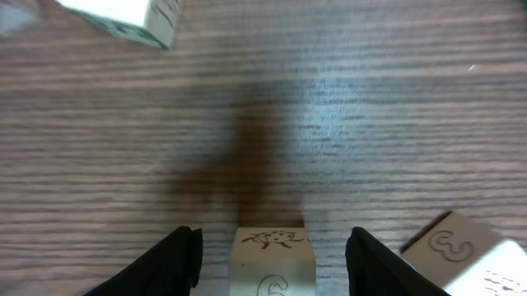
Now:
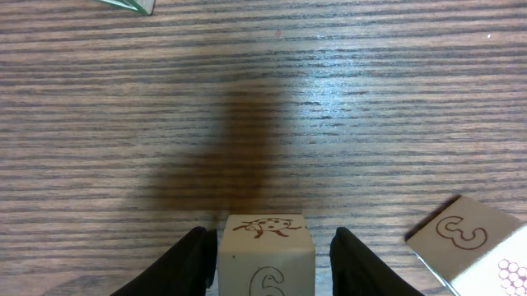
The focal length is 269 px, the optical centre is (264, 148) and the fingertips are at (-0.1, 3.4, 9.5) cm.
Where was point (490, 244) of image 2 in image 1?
[475, 257]
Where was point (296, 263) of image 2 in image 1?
[299, 272]
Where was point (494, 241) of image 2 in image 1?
[478, 254]
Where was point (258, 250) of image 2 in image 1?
[265, 260]
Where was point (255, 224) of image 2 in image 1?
[262, 236]
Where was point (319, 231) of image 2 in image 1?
[321, 243]
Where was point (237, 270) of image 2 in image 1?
[246, 277]
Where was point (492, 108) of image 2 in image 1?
[478, 131]
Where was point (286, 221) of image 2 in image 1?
[289, 234]
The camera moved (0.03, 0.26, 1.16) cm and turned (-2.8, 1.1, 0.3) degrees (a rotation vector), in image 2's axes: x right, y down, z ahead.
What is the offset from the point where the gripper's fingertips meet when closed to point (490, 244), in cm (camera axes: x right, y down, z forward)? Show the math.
In image 1: (475, 257)
Lens distortion: small
With the camera's turn undone = (475, 257) rotated by (2.8, -1.1, -0.3) degrees = (464, 239)
Disparity in x = 464 − 490 = -26 px
Pixels from centre = 464 − 264 = 200 px
Depth = (focal length × move right − pixels from centre × move ahead) / disparity = (269 × 0.03 − 200 × 1.16) / (-26) = (8.07 − 232) / (-26) = -223.93 / (-26) = 8.6 cm
Right of the camera ≈ 7.4 cm
Down from the camera ≈ 3.1 cm
From the fingertips = (right, down, depth) − fingertips = (7.4, 3.1, 8.6) − (-0.1, 3.4, 9.5) = (7.5, -0.3, -0.9) cm
Would closing now pinch that exact spot? no
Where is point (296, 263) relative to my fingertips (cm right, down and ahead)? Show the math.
In image 1: (299, 272)
Lens distortion: small
With the camera's turn undone = (299, 272) rotated by (2.8, -1.1, -0.3) degrees = (294, 256)
Disparity in y = 256 − 263 = -7 px, too small to triangulate
Depth by eye ≈ 8.2 cm
Right of the camera = (x − centre x) × depth / focal length = (296 − 264) × 8.2 / 269 = 1.0 cm
Down from the camera = (y − centre y) × depth / focal length = (263 − 148) × 8.2 / 269 = 3.5 cm
From the fingertips = (right, down, depth) − fingertips = (1.0, 3.5, 8.2) − (-0.1, 3.4, 9.5) = (1.1, 0.1, -1.3) cm
Would closing now pinch that exact spot? yes
